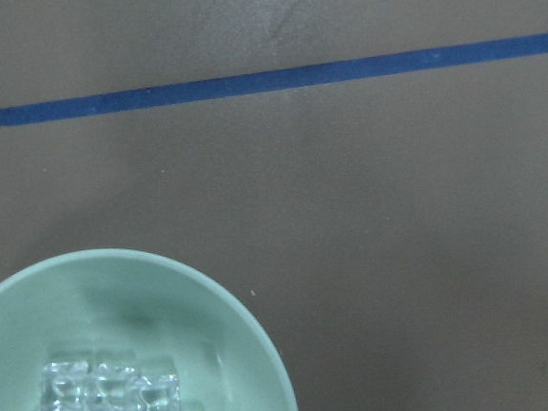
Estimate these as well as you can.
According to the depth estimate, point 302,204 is 21cm from the camera.
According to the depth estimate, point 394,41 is 22cm from the camera.
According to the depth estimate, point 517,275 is 21cm from the camera.
